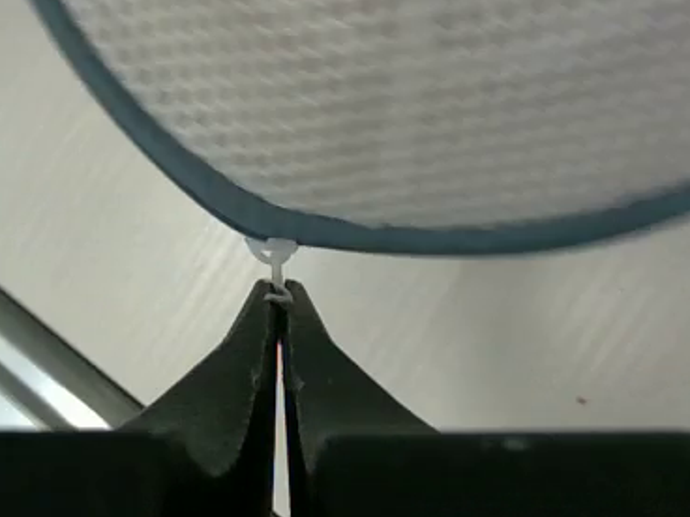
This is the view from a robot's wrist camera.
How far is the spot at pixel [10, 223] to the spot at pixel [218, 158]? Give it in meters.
Approximately 0.174 m.
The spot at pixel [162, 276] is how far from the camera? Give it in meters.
Approximately 0.254 m.
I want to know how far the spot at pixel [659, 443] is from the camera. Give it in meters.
Approximately 0.036 m.
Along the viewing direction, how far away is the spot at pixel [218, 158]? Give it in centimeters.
Approximately 12.8 cm.
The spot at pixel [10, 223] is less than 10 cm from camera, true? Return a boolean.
False
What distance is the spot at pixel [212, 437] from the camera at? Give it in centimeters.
Approximately 7.7 cm.
